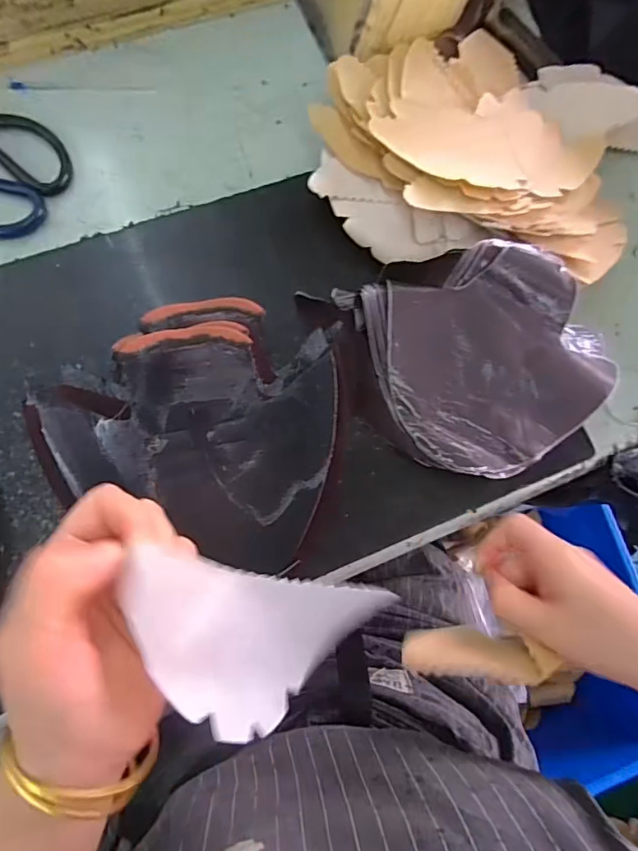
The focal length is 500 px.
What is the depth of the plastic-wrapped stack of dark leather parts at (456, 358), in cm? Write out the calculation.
Edges: (375, 422), (598, 341)
True size ≈ 17.3 cm
Apparent size = √((598 − 375)² + (422 − 341)²) = 237 px
Depth = focal length × true size ÷ apparent size = 500 × 17.3 ÷ 237 = 36.5 cm
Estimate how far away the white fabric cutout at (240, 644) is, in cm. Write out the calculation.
Edges: (130, 551), (394, 602)
True size ≈ 12.2 cm
Apparent size = √((394 − 130)² + (602 − 551)²) = 269 px
Depth = focal length × true size ÷ apparent size = 500 × 12.2 ÷ 269 = 22.7 cm
